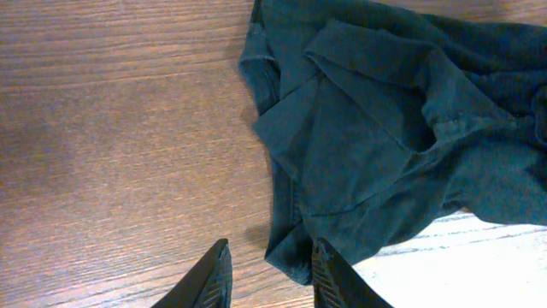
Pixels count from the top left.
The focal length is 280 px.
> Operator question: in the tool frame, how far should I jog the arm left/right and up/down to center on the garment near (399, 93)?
9.3cm to the right and 2.3cm up
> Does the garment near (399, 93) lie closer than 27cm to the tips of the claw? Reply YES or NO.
YES
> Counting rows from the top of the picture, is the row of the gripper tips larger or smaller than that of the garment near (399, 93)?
larger
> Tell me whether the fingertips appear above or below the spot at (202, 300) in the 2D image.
above
